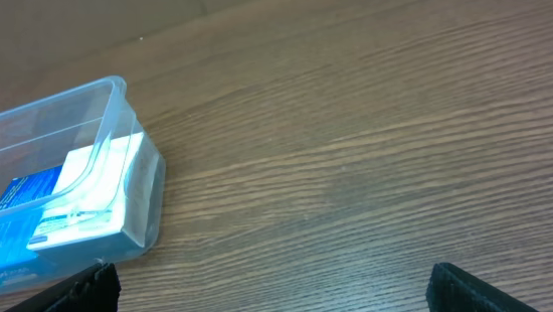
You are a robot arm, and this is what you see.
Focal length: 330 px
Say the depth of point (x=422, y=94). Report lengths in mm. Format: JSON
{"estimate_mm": 311}

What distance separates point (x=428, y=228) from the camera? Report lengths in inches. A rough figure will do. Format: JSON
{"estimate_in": 9}

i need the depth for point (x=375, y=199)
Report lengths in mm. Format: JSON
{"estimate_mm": 250}

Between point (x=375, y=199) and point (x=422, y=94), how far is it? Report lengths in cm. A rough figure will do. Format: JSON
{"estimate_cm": 13}

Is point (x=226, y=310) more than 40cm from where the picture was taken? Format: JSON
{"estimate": false}

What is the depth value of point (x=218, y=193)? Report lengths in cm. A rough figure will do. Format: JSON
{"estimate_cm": 29}

